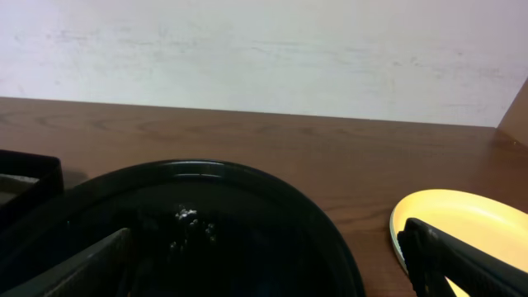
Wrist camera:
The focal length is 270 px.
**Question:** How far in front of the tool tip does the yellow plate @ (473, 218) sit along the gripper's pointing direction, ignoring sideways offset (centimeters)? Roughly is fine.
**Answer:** 20cm.

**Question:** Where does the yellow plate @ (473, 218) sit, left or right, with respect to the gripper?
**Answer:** Right.

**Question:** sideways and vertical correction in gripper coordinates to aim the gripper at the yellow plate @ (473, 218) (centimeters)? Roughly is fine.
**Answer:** Right 27cm and down 15cm.

